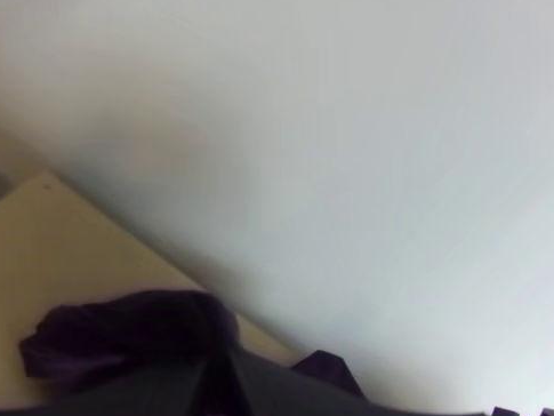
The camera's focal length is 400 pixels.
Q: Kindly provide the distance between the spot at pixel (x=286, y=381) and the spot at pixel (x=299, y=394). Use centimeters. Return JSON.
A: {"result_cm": 0.8}
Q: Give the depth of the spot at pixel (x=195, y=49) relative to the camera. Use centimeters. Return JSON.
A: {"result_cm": 50.6}
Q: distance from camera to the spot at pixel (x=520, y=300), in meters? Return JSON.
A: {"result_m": 0.616}
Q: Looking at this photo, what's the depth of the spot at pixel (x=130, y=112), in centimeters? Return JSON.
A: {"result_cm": 54.9}
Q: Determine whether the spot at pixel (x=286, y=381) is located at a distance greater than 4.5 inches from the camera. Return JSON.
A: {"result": false}
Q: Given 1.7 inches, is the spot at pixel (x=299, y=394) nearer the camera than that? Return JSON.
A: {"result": false}
